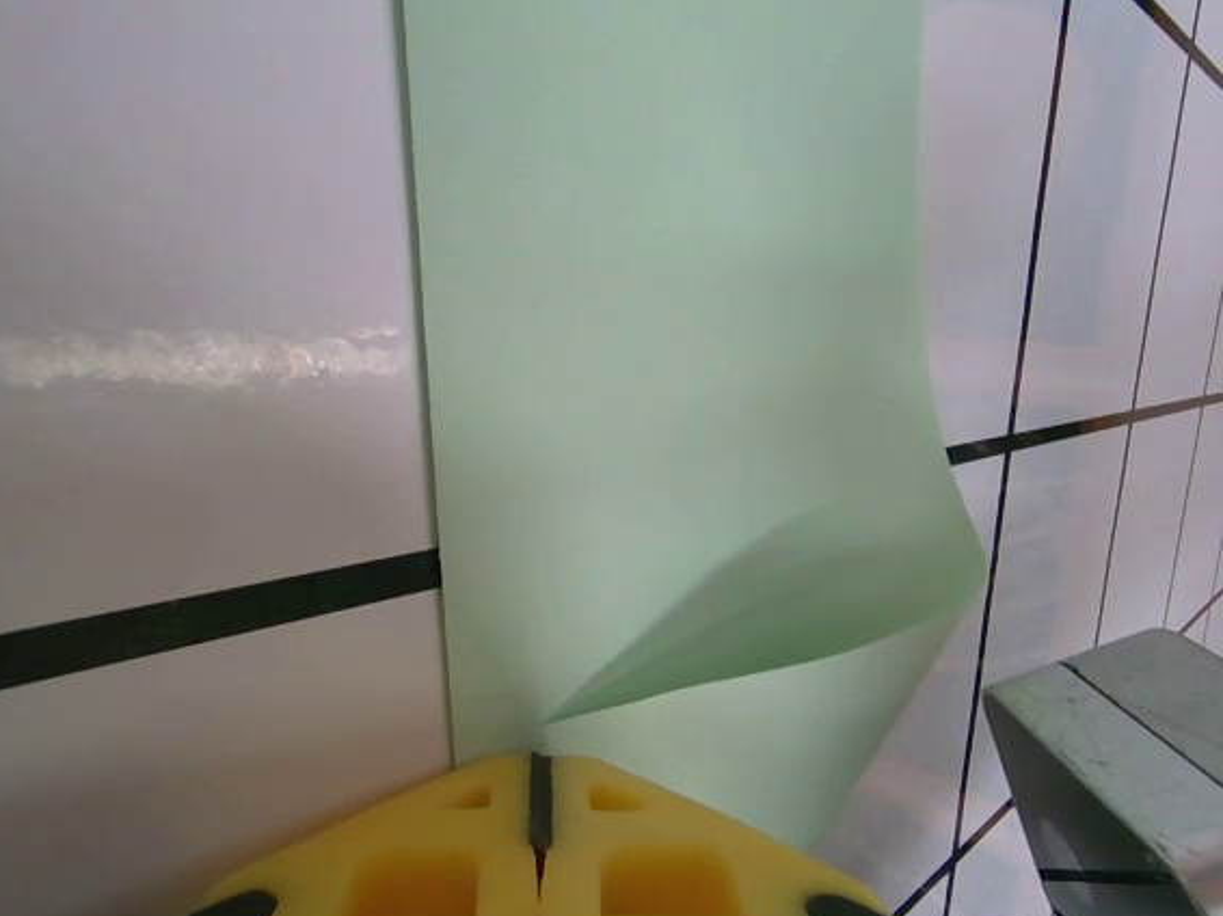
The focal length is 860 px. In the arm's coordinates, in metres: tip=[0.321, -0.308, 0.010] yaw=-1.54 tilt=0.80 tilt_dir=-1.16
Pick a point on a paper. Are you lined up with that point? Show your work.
Paper: at (711, 556)
Going straight down, the gripper lands at: (520, 786)
Gap right in the picture ≈ 0.034 m
Gap up in the picture ≈ 0.020 m
Picture right, in the arm's axes = (cos(yaw), sin(yaw)) = (cos(-1.54), sin(-1.54)) = (0.031, -1.000)
Picture up, in the arm's axes = (-sin(yaw), cos(yaw)) = (1.000, 0.031)
Move = gap right * picture right + gap up * picture up = 0.034 * (0.031, -1.000) + 0.020 * (1.000, 0.031) = (0.021, -0.033) m
Goal = tip + move = (0.321, -0.308) + (0.021, -0.033) = (0.342, -0.341) m
Length of the move = sqrt(0.021^2 + (-0.033)^2) = 0.039 m
Lined up (within 0.02 m)? 0.039 >= 0.02, so no
